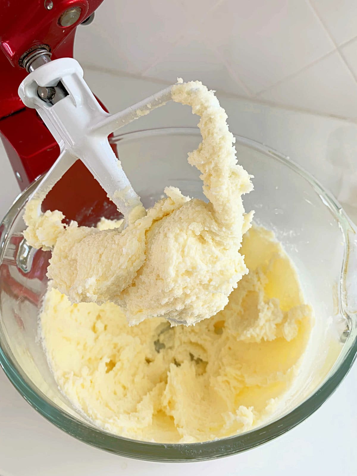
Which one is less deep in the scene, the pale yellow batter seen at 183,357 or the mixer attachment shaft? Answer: Going with the mixer attachment shaft.
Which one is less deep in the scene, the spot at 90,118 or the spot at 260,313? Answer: Going with the spot at 90,118.
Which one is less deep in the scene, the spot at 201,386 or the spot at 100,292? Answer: Going with the spot at 100,292.
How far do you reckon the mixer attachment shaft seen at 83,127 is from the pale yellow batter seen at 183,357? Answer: approx 0.184 metres
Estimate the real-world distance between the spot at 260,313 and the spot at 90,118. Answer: Looks like 0.176 metres.
